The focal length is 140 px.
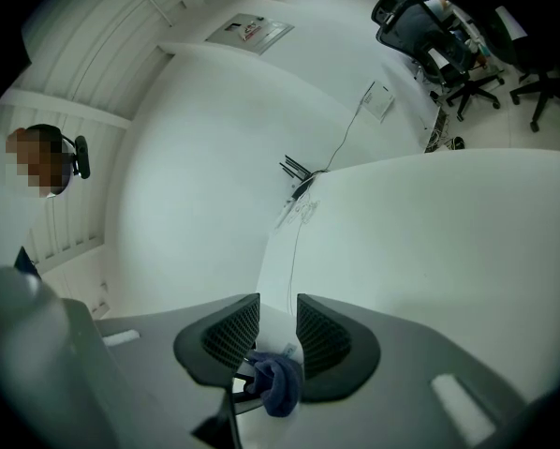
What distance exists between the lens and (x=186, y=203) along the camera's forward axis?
3.614ft

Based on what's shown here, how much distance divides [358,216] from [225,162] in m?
1.054

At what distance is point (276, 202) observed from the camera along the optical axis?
3.594 ft

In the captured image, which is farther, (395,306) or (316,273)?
(316,273)

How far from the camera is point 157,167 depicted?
39.90 inches

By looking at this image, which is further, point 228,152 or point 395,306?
point 228,152

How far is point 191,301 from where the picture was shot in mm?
1406

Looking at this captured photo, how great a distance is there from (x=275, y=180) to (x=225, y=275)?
0.990 metres

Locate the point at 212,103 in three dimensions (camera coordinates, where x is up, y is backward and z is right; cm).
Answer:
(96.0, -86.2, -53.9)

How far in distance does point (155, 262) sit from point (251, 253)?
1155 millimetres

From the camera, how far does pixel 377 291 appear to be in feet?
0.421

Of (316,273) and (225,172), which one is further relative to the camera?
(225,172)

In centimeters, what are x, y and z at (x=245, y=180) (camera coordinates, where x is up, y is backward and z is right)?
(33.5, -103.9, -26.0)

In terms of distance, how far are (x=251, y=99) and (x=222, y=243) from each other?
118.6cm

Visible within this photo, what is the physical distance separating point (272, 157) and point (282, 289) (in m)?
0.913

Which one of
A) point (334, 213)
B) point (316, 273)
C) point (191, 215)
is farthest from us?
point (191, 215)

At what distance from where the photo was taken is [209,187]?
3.495 feet

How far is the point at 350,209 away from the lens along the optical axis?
28.1 centimetres

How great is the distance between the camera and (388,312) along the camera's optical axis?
104 millimetres

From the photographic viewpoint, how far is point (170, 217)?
1133 millimetres

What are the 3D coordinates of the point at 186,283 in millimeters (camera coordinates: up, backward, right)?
(-642, -1321, -1018)

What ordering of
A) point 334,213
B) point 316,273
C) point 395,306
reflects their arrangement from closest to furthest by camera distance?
1. point 395,306
2. point 316,273
3. point 334,213

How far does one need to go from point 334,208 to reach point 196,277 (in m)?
1.498
